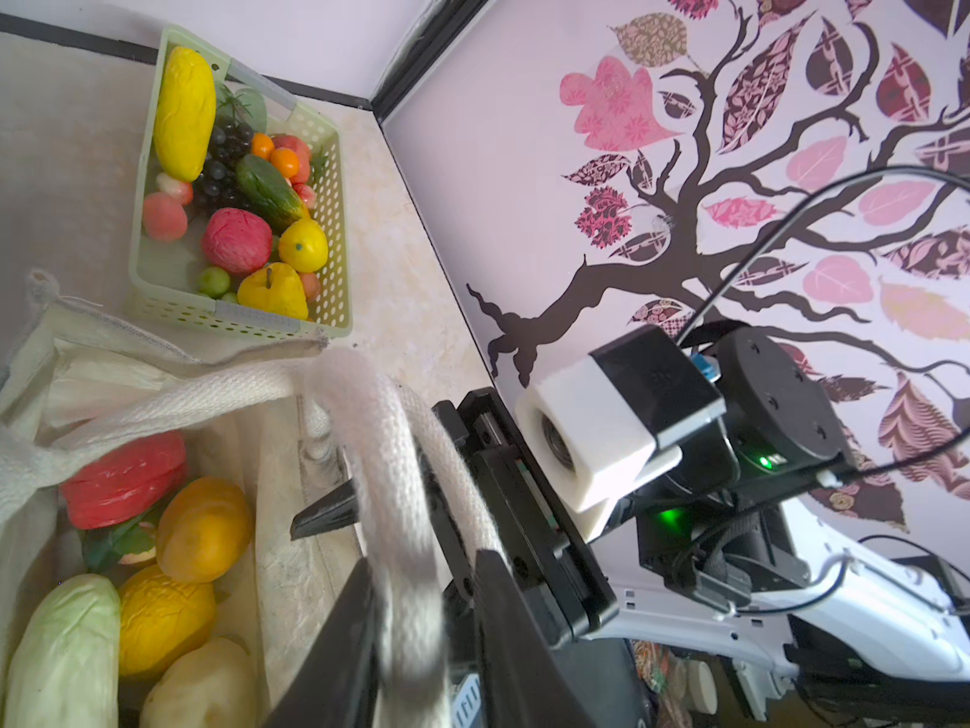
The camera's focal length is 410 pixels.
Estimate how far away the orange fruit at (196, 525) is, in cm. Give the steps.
Real size ≈ 6.0 cm
Endpoints: (171, 502), (236, 562)
Size in pixels = √((236 - 171)² + (562 - 502)²) = 88 px
Distance from the camera = focal length · real size / size in pixels = 410 · 6.0 / 88 = 28.0 cm
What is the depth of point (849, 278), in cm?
49.3
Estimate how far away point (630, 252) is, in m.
0.627
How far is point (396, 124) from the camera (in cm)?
82.8
